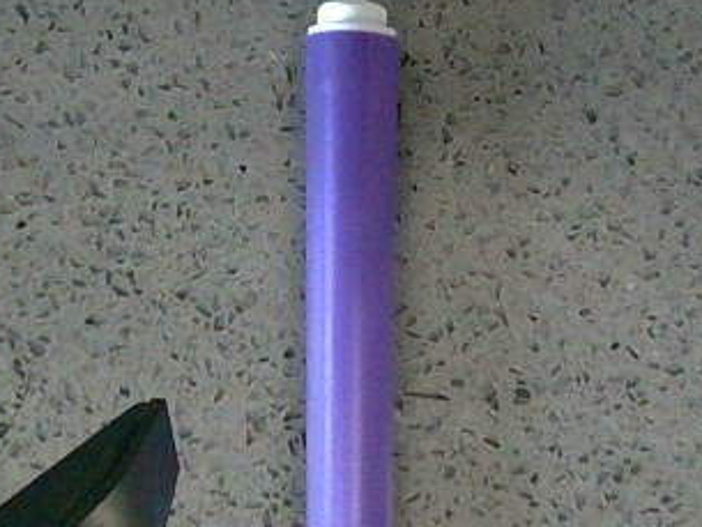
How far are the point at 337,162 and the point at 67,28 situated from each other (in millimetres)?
55

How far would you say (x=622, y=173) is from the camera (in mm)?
161

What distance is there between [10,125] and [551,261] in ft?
0.324

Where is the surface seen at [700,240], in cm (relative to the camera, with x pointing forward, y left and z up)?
(16.1, -6.4, 0.4)

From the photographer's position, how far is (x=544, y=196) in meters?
0.163

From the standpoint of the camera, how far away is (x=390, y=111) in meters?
0.155

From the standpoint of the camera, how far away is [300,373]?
0.170 m

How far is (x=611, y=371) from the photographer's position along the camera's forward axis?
0.166 metres

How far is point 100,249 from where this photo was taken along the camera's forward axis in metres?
0.169

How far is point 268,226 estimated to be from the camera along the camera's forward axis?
6.56 inches

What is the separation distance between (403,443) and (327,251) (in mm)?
41

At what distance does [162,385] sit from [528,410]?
67 millimetres

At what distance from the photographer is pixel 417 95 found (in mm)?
163

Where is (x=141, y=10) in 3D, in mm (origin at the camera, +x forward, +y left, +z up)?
(164, 36, 44)

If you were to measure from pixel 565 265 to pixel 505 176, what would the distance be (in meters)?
0.020

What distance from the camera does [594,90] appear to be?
160mm

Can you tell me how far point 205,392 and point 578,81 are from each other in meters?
0.088

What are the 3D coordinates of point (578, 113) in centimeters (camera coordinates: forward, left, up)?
(16.1, -4.1, 2.7)
